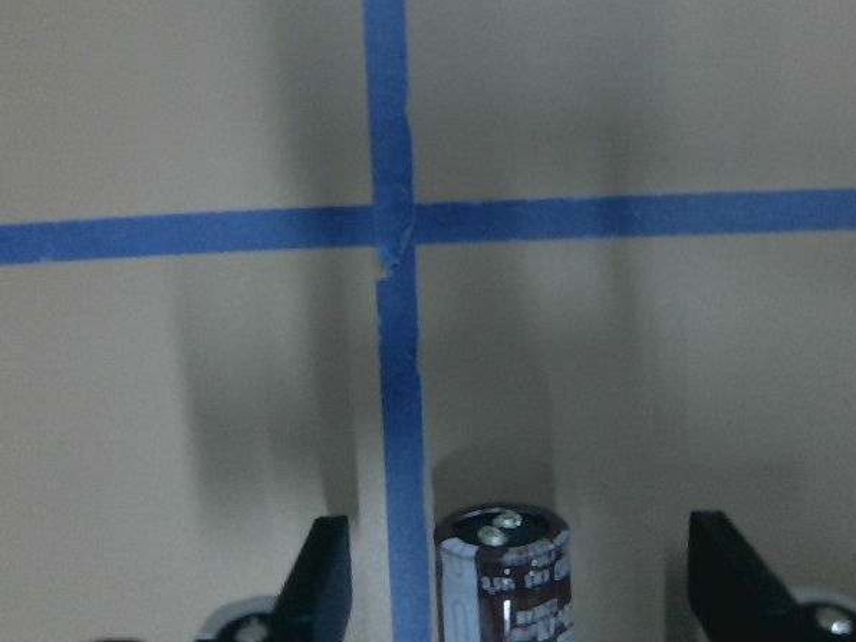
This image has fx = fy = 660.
How far away does the capacitor sit from the point where this was shot in centimeters? Just the number. 14.1
What lateral offset separates the capacitor from the gripper's fingertips in centimeters? 0.4 left
